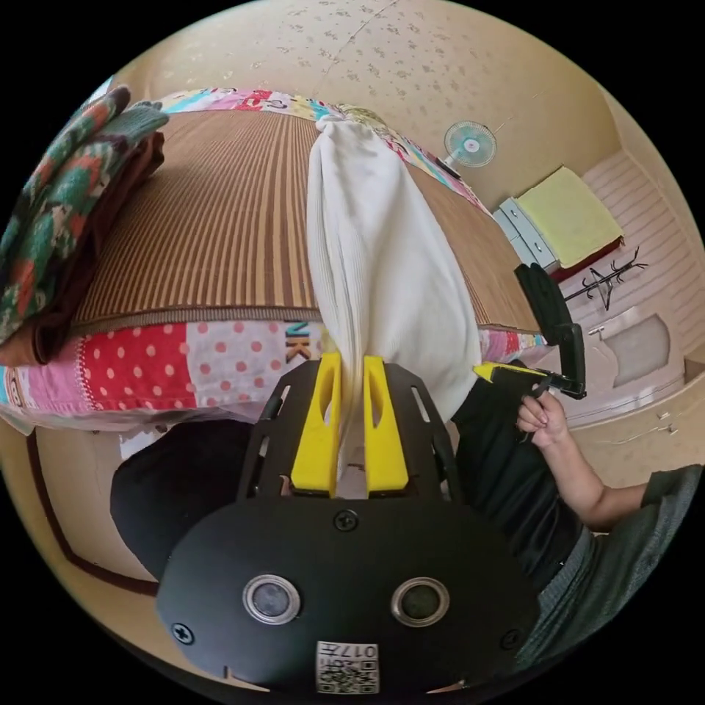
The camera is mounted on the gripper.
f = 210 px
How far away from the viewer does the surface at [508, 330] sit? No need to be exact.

It's roughly 18 in from the lens.

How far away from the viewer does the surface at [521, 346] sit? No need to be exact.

It's roughly 20 in from the lens.

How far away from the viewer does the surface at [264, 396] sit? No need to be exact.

It's roughly 7 in from the lens.

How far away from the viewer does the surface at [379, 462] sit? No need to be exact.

It's roughly 3 in from the lens.

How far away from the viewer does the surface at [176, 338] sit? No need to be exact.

It's roughly 5 in from the lens.

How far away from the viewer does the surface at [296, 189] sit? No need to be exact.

It's roughly 10 in from the lens.

